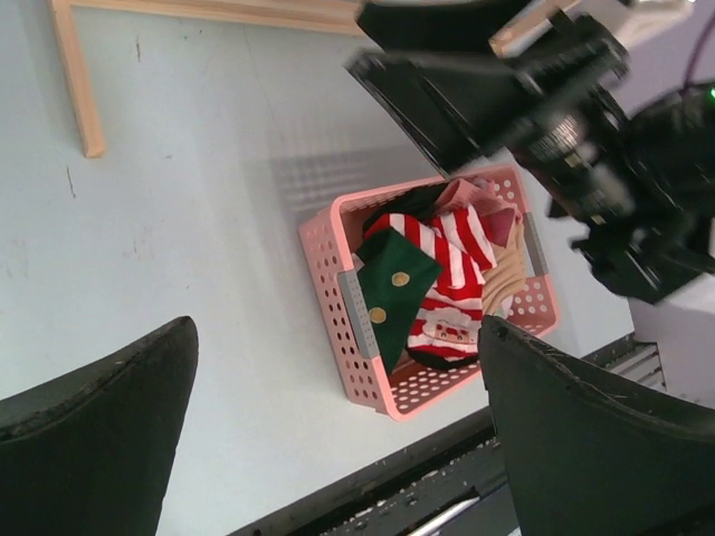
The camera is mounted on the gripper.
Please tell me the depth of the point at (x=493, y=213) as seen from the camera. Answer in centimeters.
53.6
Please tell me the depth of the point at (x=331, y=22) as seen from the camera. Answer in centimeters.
53.9
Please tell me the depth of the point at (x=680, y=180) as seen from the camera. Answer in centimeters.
28.3
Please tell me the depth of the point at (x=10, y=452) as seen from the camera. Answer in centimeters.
6.4
